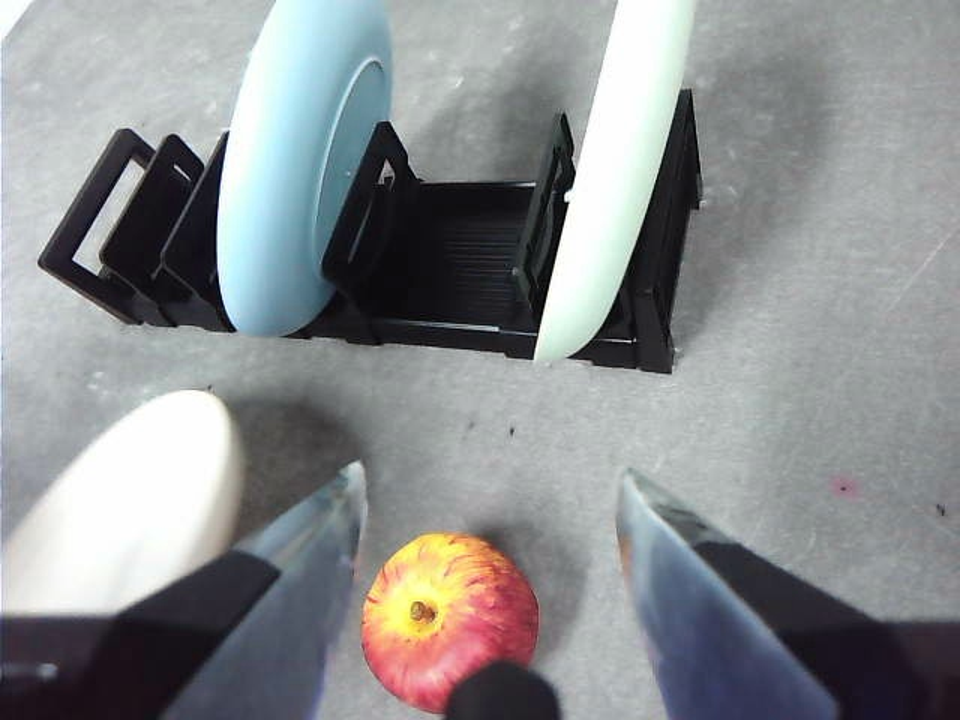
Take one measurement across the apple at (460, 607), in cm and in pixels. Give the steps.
True span ≈ 7.1 cm
Edges: (366, 660), (520, 574)
Span in pixels = √((520 − 366)² + (660 − 574)²) = 176 px
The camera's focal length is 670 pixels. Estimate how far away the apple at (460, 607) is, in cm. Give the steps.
Distance from the camera = focal length × true span ÷ span in pixels = 670 × 7.1 ÷ 176 = 27.0 cm
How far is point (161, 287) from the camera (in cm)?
46.8
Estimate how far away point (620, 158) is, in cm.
22.3
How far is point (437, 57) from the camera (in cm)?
54.0
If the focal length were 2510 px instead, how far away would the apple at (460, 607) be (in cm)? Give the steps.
Distance from the camera = focal length × true span ÷ span in pixels = 2510 × 7.1 ÷ 176 = 101.3 cm
